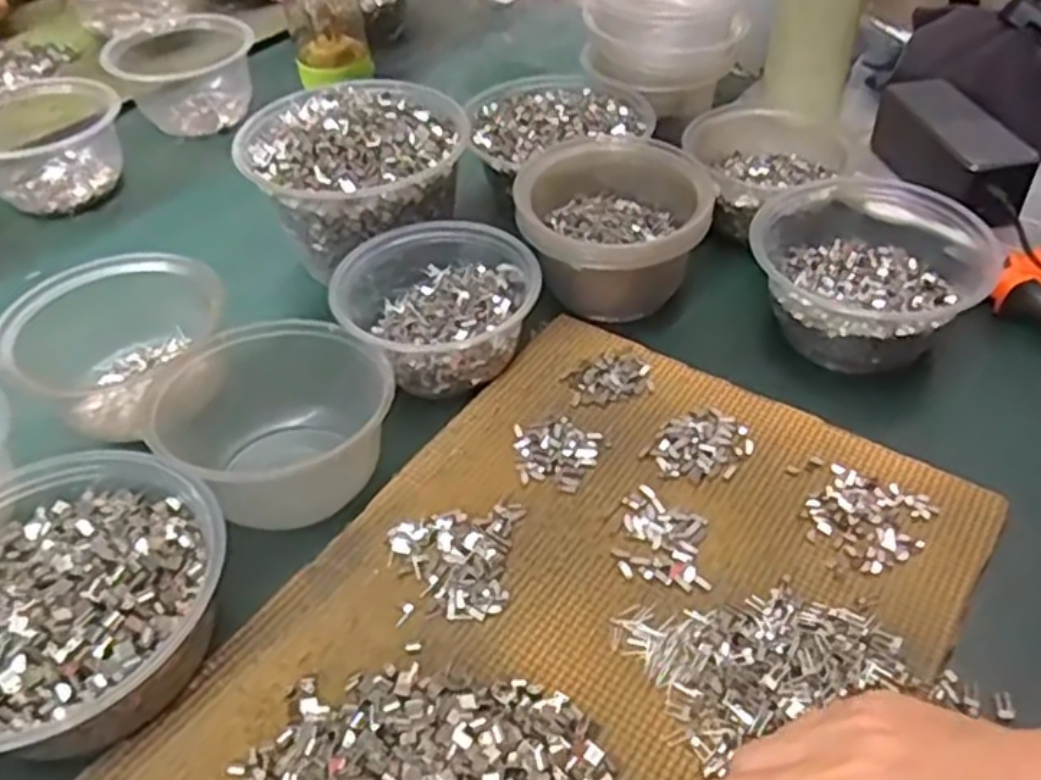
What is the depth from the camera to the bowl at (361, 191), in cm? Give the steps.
Edge pixels: (276, 212), (463, 109)
True size across the line of sight ≈ 14.2 cm
Size in pixels = √((463 − 276)² + (212 − 109)²) = 213 px
Focal length ≈ 860 px
Distance from the camera = focal length × true size ÷ size in pixels = 860 × 14.2 ÷ 213 = 57.3 cm
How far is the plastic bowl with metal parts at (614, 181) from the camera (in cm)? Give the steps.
Edge pixels: (514, 216), (712, 216)
True size across the line of sight ≈ 12.3 cm
Size in pixels = 712 − 514 = 198 px
Distance from the camera = focal length × true size ÷ size in pixels = 860 × 12.3 ÷ 198 = 53.4 cm
